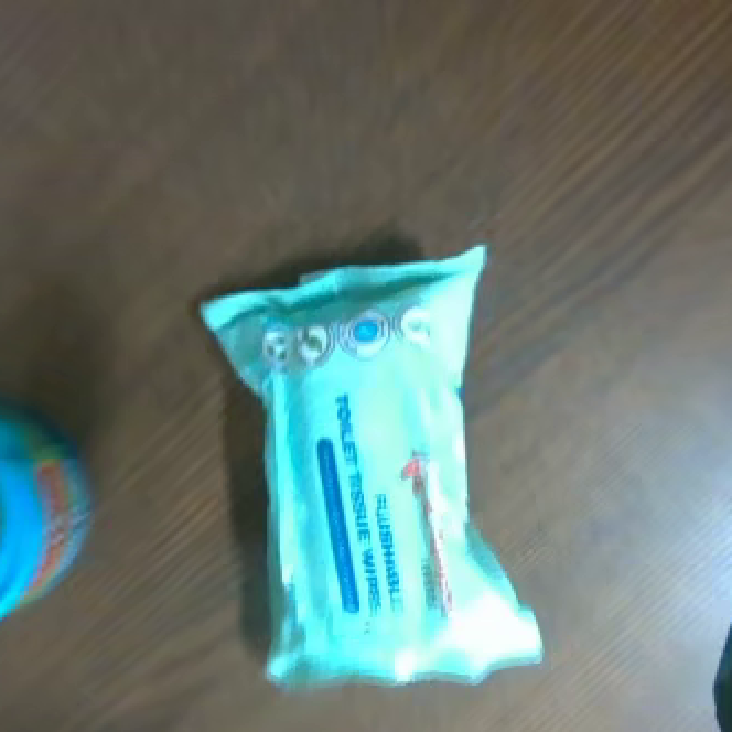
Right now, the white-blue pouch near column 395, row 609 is 10.8 centimeters from the gripper tips.
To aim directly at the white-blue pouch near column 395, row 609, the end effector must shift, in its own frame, down.
